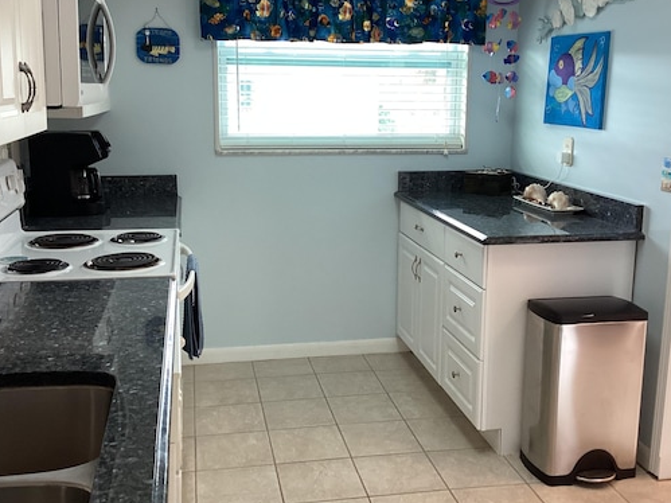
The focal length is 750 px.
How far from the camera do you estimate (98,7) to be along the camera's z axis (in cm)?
263

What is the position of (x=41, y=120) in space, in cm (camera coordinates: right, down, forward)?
(-77, -34, 195)

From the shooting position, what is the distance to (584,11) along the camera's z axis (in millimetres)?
3277

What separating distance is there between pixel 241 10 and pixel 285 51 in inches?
12.3

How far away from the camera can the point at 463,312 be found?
3.14m

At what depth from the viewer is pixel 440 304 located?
344 centimetres

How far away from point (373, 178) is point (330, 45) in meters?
0.73

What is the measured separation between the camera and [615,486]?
2.85 meters

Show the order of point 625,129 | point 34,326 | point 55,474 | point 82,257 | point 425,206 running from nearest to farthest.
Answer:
point 55,474 → point 34,326 → point 82,257 → point 625,129 → point 425,206

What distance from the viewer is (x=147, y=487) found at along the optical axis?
1.12m

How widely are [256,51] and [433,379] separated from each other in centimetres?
189

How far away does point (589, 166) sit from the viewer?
3.32 meters

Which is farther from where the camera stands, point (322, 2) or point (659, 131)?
point (322, 2)

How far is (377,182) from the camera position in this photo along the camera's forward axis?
401 cm

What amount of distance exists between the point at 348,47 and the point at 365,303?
137 centimetres

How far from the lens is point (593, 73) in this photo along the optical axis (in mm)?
3211

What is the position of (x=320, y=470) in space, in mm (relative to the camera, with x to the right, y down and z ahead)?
(-58, 850, 2955)

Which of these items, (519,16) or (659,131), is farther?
(519,16)

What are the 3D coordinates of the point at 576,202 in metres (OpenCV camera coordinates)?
(1.09, -0.22, 3.41)

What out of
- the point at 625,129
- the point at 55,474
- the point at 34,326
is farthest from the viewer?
the point at 625,129

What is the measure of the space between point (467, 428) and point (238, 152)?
5.70 feet

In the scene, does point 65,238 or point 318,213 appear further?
point 318,213

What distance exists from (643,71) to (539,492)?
5.41 ft
